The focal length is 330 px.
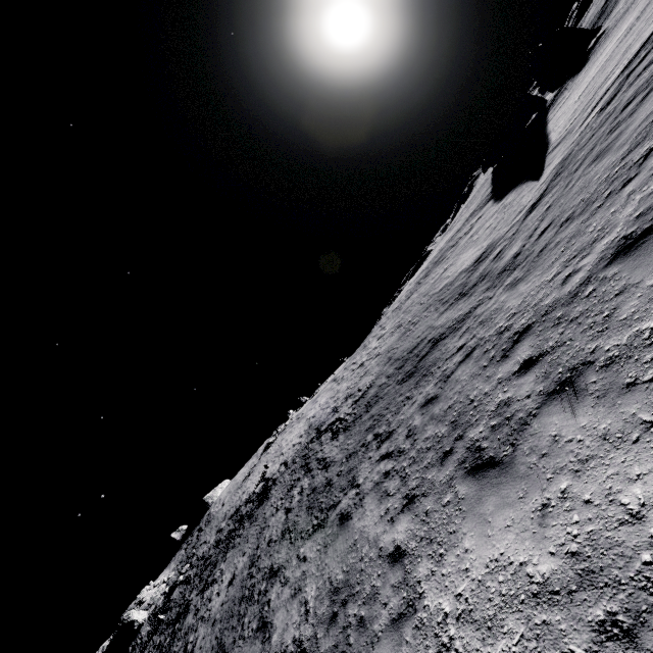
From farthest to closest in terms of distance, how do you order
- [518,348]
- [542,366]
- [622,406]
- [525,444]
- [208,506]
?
[208,506] → [518,348] → [542,366] → [525,444] → [622,406]

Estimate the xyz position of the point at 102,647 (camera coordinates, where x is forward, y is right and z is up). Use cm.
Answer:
(4256, -2920, -4183)

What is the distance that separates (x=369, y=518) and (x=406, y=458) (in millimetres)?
1672

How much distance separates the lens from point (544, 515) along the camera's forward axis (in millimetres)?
3504

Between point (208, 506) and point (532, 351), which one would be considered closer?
point (532, 351)

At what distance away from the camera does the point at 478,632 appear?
335cm

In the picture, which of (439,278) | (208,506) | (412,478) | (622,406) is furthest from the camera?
(208,506)

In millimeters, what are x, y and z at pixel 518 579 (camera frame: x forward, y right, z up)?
(3301, 1944, -2553)

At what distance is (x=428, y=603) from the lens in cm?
436

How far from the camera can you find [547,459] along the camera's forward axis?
397 cm

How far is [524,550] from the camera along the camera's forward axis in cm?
345

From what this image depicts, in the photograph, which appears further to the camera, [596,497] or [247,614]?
[247,614]

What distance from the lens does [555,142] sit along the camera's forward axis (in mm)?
16047

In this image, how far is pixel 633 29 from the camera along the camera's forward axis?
14.9 metres

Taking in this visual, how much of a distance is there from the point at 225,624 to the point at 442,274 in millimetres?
20874

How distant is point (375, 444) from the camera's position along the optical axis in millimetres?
11500

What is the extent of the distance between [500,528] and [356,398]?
14.9 meters

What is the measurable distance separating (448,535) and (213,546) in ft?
106

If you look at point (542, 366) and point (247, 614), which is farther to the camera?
point (247, 614)

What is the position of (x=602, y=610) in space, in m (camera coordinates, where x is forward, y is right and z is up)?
(2.46, 2.08, -2.14)

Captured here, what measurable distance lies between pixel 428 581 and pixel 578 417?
10.1 feet

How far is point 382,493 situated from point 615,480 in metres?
6.06

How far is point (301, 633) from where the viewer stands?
755cm
